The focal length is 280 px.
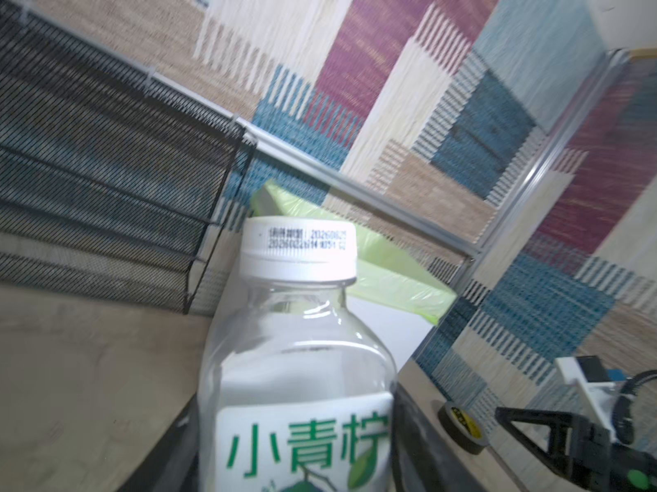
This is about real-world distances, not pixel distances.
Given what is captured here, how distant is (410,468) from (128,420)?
42.4 centimetres

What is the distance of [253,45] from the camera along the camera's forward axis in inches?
17.08

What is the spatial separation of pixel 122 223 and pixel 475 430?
0.91 metres

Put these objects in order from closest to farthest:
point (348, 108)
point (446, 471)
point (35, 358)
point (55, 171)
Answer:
point (446, 471)
point (35, 358)
point (55, 171)
point (348, 108)

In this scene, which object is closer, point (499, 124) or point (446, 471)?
point (446, 471)

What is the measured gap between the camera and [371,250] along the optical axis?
59.2 cm

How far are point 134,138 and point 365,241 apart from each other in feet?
1.48

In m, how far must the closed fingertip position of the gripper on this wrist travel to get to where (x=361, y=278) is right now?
0.26

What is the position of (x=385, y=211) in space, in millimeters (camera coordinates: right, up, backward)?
(130, 77, -669)

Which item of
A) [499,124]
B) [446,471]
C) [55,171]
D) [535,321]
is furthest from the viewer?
[535,321]

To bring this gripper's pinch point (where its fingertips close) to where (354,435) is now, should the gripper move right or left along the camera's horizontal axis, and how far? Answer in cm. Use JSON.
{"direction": "right", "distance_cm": 1.8}

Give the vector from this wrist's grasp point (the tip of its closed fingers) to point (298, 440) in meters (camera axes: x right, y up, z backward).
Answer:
(0.004, 0.003, 0.025)

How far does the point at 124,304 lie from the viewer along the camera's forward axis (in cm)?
49.5

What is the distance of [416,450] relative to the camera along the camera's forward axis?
0.258 ft

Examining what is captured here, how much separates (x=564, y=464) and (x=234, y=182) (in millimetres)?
595

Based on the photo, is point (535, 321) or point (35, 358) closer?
point (35, 358)

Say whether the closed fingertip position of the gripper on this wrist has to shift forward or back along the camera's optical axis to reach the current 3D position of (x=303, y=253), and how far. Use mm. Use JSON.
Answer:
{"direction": "back", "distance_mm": 20}

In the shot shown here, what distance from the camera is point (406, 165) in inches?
26.44

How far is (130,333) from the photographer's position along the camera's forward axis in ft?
1.48

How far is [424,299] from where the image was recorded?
40.9 centimetres

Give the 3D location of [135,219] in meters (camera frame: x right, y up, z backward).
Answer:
(-0.360, 0.045, -0.475)

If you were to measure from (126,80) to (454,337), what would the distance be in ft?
3.33

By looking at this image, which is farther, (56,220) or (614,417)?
(56,220)

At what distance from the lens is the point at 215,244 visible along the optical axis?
0.56 metres

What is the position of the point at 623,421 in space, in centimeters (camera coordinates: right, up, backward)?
(33.5, -18.8, -36.5)

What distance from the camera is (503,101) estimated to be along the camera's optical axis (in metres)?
0.70

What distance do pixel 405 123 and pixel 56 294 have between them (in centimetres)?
74.2
